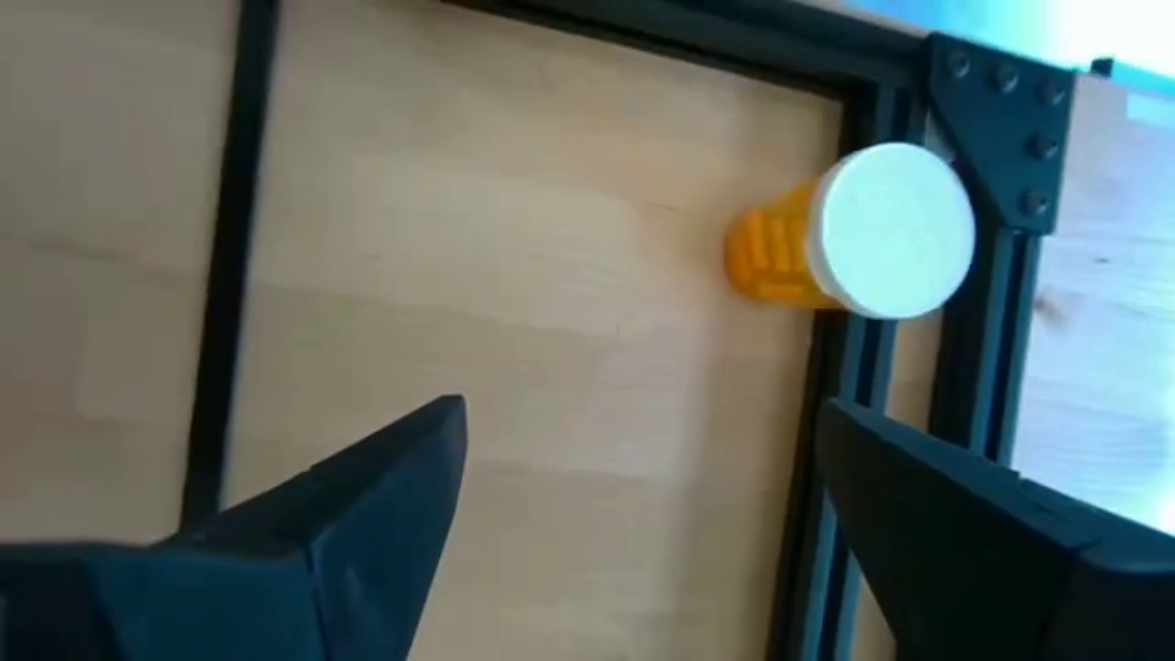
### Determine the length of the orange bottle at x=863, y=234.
7.2 centimeters.

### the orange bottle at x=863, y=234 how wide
4.0 centimeters.

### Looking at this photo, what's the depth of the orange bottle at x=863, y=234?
14.8 centimeters.

